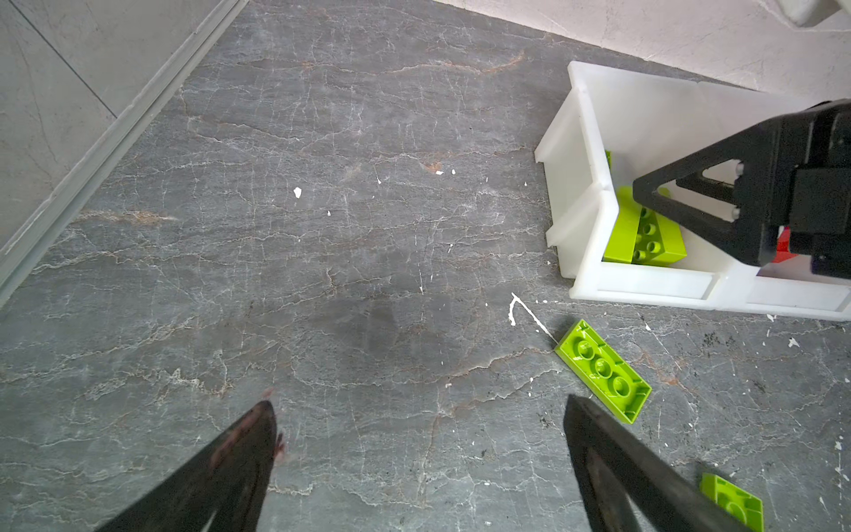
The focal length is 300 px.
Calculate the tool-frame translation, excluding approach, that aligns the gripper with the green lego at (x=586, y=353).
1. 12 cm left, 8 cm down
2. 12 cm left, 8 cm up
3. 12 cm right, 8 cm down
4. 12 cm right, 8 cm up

3

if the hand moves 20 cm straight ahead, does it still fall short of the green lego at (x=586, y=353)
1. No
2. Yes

1

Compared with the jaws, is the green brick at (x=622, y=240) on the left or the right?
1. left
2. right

2

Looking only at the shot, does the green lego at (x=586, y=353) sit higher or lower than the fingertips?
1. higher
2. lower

1

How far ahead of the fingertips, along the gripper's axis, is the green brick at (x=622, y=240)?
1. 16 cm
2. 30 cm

1

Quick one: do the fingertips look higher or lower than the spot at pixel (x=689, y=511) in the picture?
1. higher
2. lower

1

